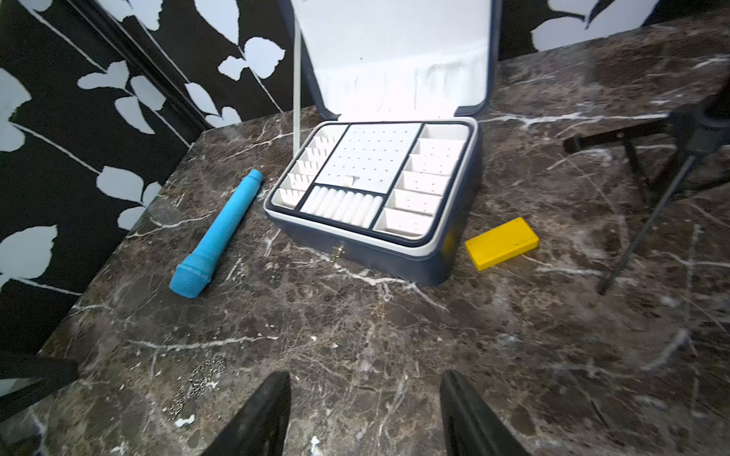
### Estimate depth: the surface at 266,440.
about 7.4 cm

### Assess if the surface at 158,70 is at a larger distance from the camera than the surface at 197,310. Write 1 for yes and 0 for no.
1

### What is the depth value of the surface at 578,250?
about 23.3 cm

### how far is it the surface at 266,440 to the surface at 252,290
about 31.2 cm

